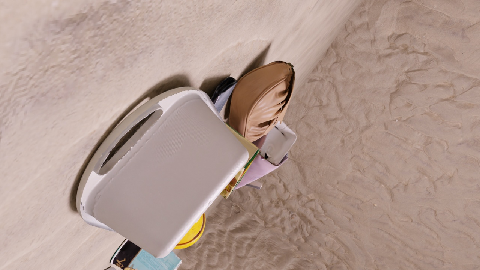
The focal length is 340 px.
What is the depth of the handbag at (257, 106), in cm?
74.5
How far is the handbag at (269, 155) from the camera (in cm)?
91.3
